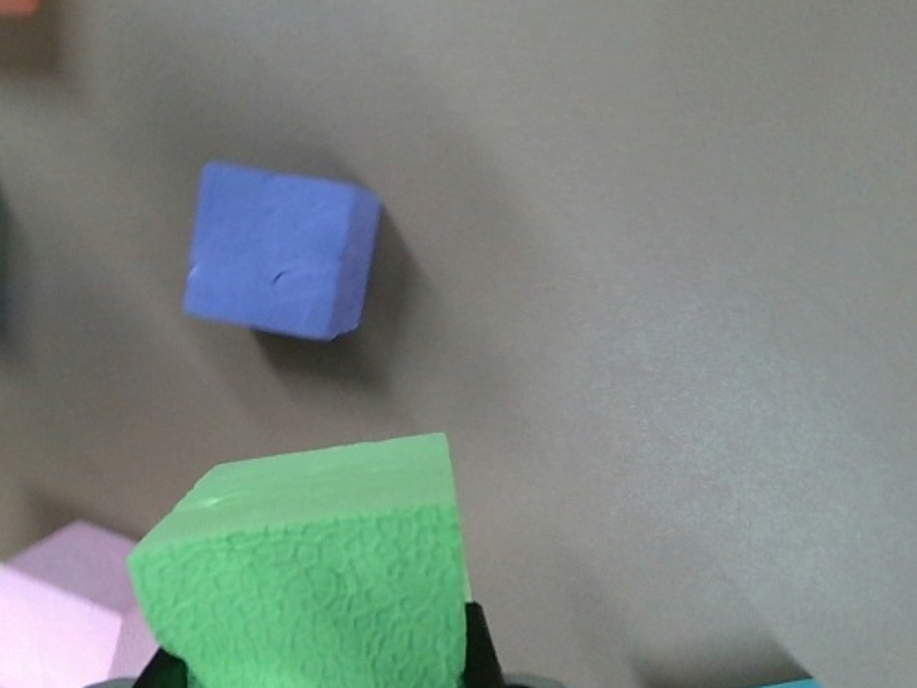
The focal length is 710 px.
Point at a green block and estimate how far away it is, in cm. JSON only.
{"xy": [305, 577], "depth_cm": 13.1}
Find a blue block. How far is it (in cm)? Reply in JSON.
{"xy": [285, 243], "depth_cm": 27.0}
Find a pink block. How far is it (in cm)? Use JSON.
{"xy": [65, 626], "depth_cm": 31.2}
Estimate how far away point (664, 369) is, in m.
0.304
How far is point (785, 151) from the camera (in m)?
0.284
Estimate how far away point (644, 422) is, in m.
0.309
